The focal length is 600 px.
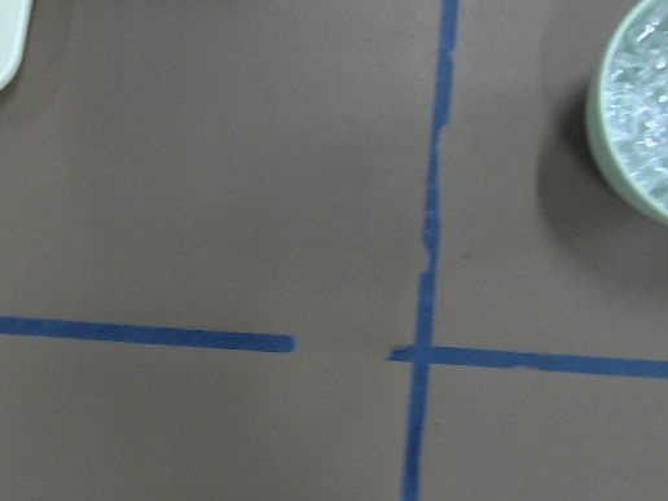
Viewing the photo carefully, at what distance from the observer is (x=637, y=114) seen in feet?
1.028

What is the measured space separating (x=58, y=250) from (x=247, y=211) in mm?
108

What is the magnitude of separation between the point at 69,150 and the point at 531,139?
0.874ft

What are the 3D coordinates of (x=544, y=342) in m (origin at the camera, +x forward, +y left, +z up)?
(0.342, -0.120, -0.052)

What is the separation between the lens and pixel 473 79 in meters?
0.352

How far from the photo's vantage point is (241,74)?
13.66 inches

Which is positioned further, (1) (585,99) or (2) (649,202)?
(1) (585,99)

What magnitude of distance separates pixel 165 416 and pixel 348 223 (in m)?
0.148

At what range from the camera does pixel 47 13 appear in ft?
1.132

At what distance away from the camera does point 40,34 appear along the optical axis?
34.4 cm

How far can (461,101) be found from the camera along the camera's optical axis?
1.150 ft

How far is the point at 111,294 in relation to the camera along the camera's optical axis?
13.18 inches

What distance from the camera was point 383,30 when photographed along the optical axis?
0.352 meters

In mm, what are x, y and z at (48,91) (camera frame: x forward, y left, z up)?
(342, 163, 91)

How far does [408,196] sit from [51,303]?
210 mm

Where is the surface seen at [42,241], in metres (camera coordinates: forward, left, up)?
(0.335, 0.164, 0.005)

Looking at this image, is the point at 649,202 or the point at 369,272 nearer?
the point at 649,202

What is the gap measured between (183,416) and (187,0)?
0.783ft

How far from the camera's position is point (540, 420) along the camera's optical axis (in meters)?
0.339

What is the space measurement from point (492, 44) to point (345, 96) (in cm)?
9.3
